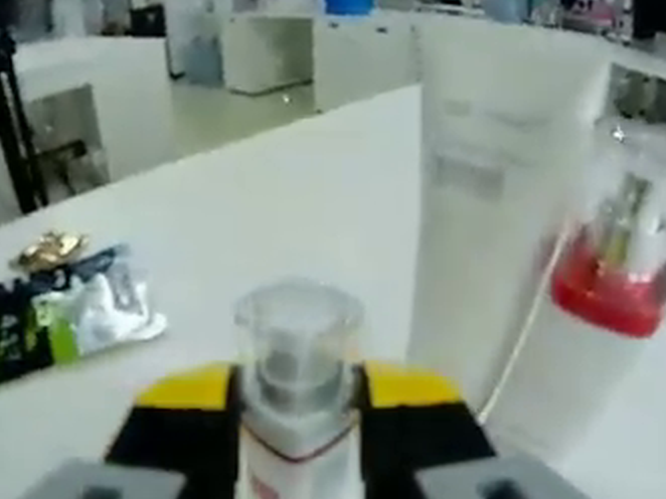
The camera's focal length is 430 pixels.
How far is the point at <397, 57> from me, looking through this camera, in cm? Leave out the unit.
233.5

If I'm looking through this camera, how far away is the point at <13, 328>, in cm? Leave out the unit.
23.2

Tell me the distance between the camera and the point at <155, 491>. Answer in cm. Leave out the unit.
5.9

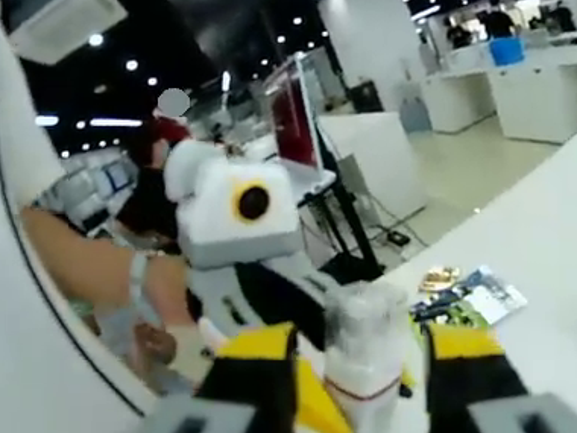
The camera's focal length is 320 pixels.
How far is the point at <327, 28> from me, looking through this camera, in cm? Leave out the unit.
442.1

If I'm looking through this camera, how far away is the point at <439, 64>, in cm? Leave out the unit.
323.6

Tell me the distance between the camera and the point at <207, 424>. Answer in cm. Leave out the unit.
6.1

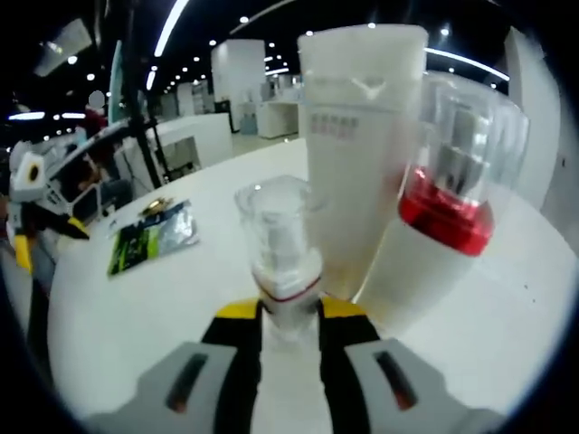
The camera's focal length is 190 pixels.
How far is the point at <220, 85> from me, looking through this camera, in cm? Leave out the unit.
347.1

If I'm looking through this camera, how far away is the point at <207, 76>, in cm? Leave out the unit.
373.7

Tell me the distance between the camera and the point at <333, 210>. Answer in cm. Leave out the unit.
8.5

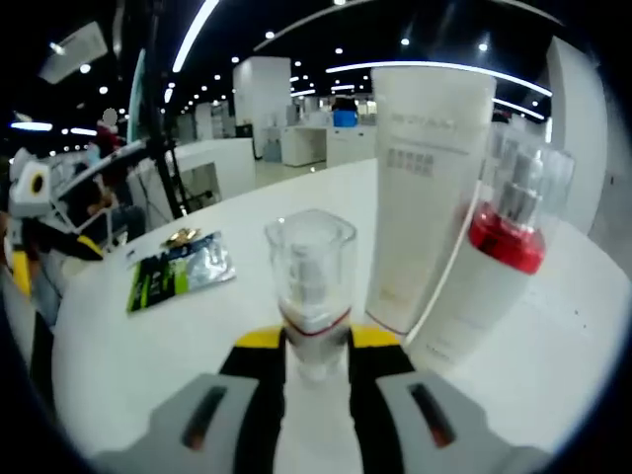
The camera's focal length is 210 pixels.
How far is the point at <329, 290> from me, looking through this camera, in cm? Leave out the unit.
7.4

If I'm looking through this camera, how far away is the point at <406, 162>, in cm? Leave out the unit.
7.8

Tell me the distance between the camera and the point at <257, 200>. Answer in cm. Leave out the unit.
41.2

